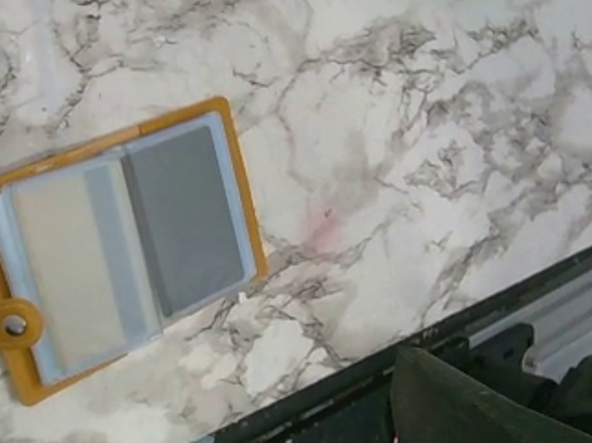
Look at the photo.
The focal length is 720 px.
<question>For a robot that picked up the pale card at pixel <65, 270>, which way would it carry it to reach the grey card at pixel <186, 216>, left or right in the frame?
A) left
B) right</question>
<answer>B) right</answer>
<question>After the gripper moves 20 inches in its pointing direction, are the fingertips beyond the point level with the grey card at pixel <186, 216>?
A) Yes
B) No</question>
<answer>A) Yes</answer>
